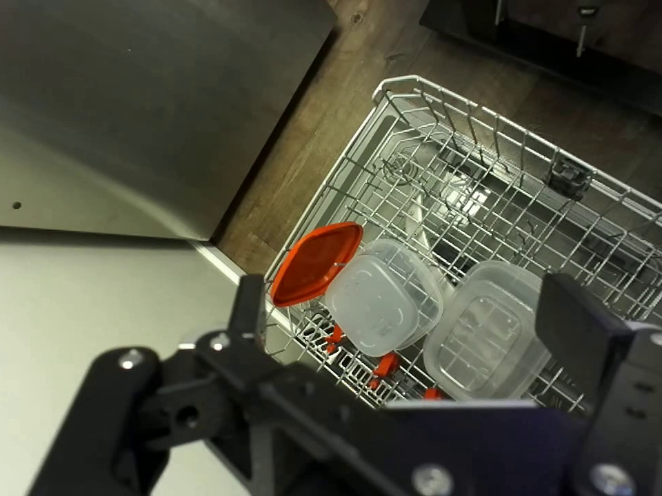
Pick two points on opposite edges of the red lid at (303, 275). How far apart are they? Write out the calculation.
Physical size: about 17.6 cm
Edge pixels: (279, 307), (346, 222)
Size in the image = sqrt((346 - 279)^2 + (307 - 222)^2) = 108 px
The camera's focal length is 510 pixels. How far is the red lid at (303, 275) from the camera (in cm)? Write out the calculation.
Depth = focal length * physical size / size in the image = 510 * 17.6 / 108 = 83.1 cm
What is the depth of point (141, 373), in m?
0.104
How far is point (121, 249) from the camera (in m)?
1.203
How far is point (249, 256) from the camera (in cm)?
154.3
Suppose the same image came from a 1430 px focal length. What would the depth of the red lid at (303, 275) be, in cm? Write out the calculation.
Depth = focal length * physical size / size in the image = 1430 * 17.6 / 108 = 233.0 cm
